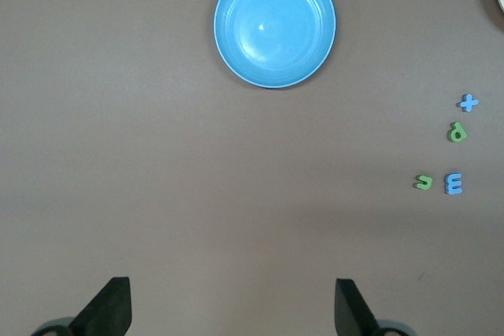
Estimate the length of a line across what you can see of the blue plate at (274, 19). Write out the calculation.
Actual span ≈ 19.8 cm
Opposite edges: (214, 24), (335, 24)
Span in pixels = 335 − 214 = 121 px
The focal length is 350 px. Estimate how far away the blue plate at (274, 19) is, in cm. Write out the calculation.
Depth = focal length × actual span ÷ span in pixels = 350 × 19.8 ÷ 121 = 57.3 cm
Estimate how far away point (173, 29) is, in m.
0.60
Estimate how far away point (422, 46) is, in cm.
58.6
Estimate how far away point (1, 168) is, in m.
0.64
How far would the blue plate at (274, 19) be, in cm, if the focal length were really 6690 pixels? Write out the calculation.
Depth = focal length × actual span ÷ span in pixels = 6690 × 19.8 ÷ 121 = 1094.7 cm
